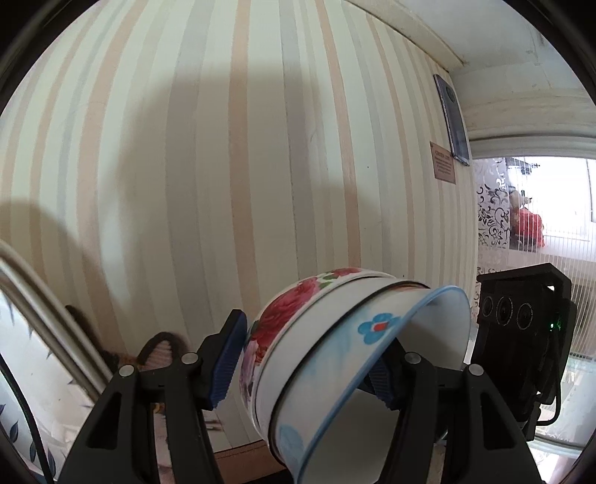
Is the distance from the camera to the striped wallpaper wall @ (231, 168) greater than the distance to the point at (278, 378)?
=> Yep.
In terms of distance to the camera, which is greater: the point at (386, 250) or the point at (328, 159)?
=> point at (386, 250)
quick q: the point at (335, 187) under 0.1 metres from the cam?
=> Nope.
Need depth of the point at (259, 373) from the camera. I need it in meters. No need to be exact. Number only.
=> 0.08
